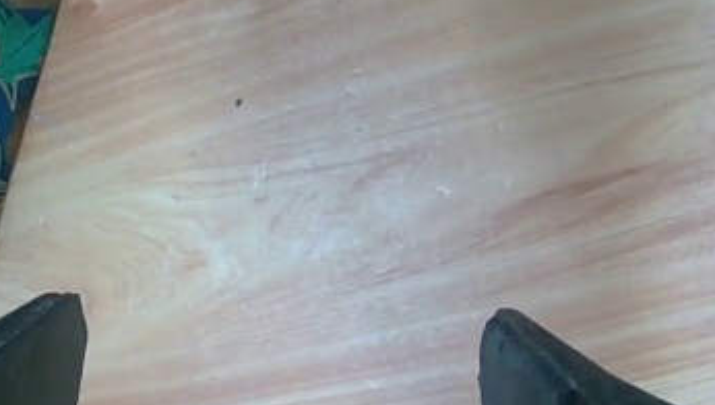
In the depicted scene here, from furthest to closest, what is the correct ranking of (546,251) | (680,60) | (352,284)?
1. (352,284)
2. (546,251)
3. (680,60)

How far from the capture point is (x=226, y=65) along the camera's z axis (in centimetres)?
27.4

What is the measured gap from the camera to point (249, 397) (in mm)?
299

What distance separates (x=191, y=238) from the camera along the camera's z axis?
0.958ft

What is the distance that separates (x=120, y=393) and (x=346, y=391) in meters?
0.087

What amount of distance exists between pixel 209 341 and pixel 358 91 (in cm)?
10.1

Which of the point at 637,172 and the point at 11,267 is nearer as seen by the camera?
the point at 637,172

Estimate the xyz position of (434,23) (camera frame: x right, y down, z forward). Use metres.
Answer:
(0.021, -0.050, 0.251)

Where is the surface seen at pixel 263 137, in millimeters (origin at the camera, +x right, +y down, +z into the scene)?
(-30, -20, 275)

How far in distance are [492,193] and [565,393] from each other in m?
0.160

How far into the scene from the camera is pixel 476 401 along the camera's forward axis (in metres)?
0.274

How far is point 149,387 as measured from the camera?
0.311 meters

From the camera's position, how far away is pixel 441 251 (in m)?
0.266

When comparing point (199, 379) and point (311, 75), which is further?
point (199, 379)

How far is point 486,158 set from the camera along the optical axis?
0.838ft

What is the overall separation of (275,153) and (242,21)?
42mm

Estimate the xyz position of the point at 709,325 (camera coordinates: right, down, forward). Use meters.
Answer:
(0.096, 0.034, 0.247)

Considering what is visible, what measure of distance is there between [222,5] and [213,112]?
3.3cm

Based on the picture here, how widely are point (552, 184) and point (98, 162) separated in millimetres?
149

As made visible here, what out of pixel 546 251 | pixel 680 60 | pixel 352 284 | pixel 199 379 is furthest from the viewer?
pixel 199 379

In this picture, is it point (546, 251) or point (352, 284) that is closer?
point (546, 251)

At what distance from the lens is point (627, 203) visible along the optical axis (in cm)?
24.6

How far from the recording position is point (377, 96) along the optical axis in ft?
0.857
